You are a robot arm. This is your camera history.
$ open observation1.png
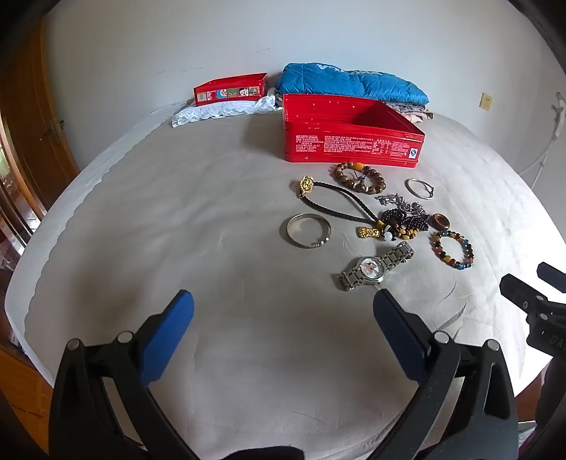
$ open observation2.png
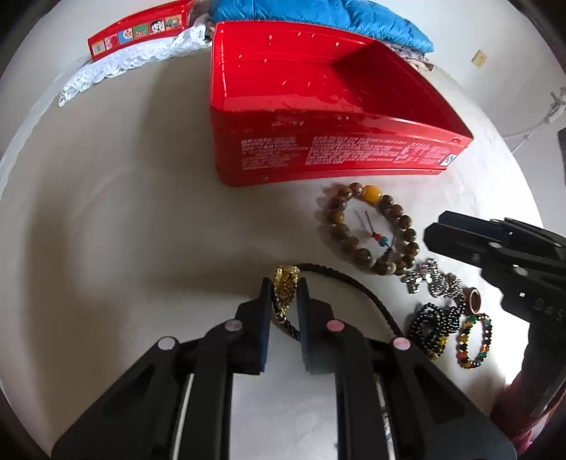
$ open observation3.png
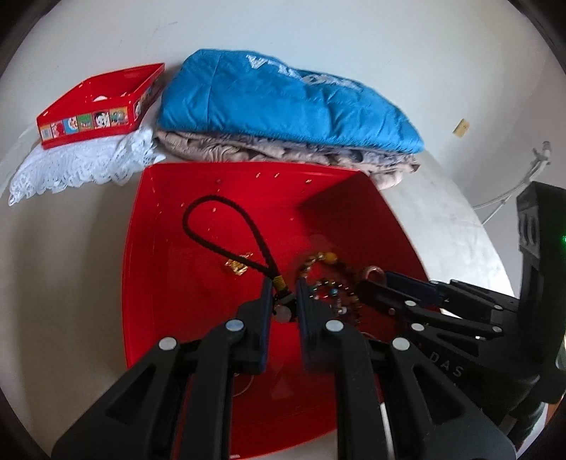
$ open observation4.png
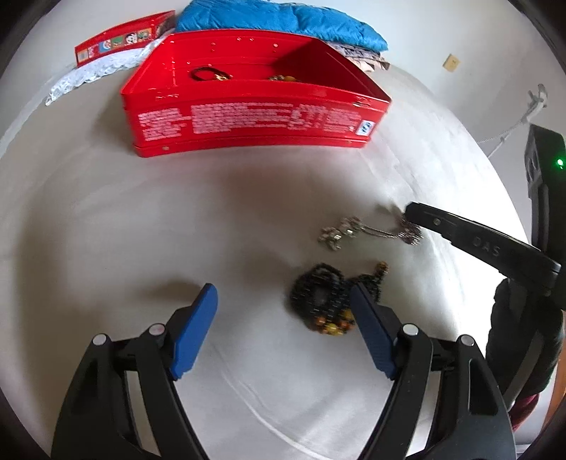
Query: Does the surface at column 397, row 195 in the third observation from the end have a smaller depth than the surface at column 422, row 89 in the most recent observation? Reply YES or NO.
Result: YES
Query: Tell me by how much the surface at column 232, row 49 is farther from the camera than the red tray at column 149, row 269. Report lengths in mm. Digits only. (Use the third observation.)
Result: 197
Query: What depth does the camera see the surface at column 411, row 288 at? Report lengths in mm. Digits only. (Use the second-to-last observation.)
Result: 150
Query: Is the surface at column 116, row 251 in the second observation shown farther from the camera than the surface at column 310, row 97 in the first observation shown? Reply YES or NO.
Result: NO
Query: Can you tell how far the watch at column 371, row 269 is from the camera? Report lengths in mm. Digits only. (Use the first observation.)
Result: 201
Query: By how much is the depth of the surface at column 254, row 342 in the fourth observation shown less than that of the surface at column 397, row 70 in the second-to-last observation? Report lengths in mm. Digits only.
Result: 335
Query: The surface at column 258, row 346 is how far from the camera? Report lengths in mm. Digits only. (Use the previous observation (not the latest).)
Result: 70
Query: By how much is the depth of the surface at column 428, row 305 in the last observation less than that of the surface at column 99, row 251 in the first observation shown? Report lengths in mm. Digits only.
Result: 73
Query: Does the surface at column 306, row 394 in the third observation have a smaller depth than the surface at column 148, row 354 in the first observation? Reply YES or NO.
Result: NO
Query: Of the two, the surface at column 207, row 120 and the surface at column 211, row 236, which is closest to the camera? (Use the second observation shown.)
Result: surface at column 211, row 236
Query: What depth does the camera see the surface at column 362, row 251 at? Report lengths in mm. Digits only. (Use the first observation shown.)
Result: 222
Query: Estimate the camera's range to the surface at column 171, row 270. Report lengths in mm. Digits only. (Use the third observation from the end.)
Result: 128
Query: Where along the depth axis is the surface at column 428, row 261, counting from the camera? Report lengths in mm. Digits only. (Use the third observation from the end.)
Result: 158
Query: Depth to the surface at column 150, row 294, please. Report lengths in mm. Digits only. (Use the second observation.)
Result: 120
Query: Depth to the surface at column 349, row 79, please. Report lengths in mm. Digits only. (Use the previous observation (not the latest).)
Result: 380
